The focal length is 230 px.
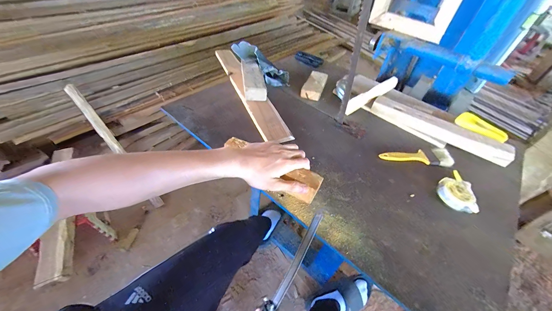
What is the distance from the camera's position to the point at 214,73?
1561 mm

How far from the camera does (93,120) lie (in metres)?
1.095

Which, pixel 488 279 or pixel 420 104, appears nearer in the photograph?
pixel 488 279

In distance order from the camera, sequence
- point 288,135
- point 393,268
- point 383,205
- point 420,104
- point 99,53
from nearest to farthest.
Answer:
point 393,268 < point 383,205 < point 288,135 < point 420,104 < point 99,53

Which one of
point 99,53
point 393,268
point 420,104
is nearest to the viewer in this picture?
point 393,268

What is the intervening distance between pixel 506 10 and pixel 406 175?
62.9cm

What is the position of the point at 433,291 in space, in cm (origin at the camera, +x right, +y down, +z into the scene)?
(24.3, 21.0, 35.8)

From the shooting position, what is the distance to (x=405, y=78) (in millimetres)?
981

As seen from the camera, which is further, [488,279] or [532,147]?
[532,147]

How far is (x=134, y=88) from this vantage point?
1.333 meters

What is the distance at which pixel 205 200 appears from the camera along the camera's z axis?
125.3cm

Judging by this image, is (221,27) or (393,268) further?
(221,27)

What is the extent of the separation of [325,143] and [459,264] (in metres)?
0.335

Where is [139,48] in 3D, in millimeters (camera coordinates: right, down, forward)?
(-797, -625, 1351)

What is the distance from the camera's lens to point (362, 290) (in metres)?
0.903

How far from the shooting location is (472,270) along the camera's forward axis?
387 mm

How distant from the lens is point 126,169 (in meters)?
0.328

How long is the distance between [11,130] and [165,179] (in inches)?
48.08

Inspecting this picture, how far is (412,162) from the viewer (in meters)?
0.550

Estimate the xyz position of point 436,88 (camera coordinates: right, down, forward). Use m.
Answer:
(0.607, -0.253, 0.875)

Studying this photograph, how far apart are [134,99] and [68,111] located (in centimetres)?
29.7

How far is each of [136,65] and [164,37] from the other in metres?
0.246

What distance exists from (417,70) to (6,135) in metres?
1.778
